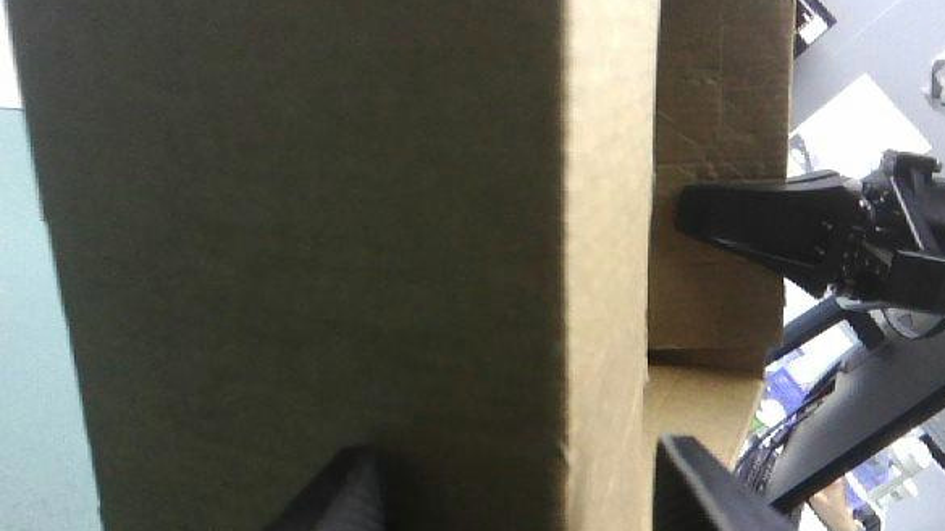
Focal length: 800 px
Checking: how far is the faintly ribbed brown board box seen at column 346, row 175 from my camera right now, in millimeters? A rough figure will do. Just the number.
109
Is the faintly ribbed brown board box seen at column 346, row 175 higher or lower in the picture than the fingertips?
higher
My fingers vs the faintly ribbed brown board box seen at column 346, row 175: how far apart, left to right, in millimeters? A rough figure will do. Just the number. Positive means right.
-24
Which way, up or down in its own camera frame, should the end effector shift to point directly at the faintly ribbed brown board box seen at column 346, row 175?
up
